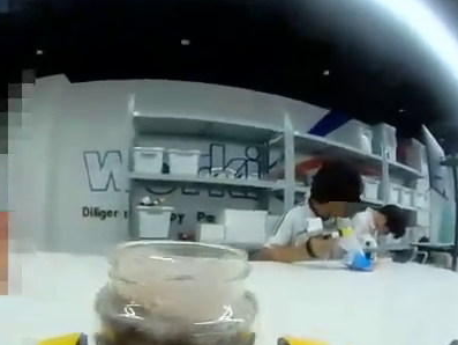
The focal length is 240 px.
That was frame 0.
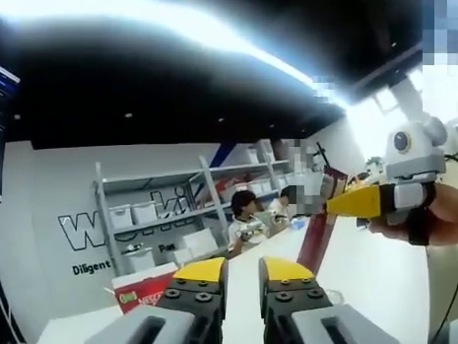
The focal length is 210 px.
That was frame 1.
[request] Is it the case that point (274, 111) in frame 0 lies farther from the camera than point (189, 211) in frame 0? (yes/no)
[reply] Yes.
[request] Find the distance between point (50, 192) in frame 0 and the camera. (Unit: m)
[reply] 2.22
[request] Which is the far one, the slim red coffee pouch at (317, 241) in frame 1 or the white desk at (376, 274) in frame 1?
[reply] white desk
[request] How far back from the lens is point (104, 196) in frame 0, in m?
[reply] 2.44
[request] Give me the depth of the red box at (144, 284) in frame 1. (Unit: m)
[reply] 0.52
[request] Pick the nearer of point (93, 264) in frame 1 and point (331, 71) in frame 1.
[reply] point (93, 264) in frame 1
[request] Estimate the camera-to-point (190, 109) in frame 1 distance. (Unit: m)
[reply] 3.04
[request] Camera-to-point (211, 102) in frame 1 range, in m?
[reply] 3.09
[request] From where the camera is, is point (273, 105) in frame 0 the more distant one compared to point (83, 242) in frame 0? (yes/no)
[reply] Yes.
